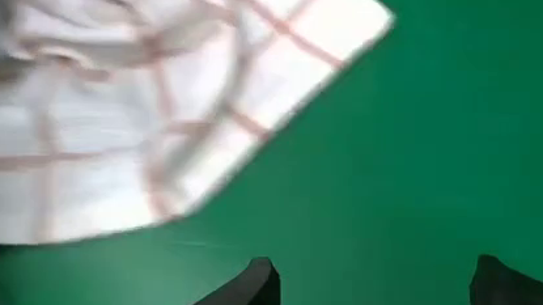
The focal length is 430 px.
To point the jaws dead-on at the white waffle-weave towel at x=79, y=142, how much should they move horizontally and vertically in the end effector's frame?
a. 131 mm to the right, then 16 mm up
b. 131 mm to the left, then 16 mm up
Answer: b.
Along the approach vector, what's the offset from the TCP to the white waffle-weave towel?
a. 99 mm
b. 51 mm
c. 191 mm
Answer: a.
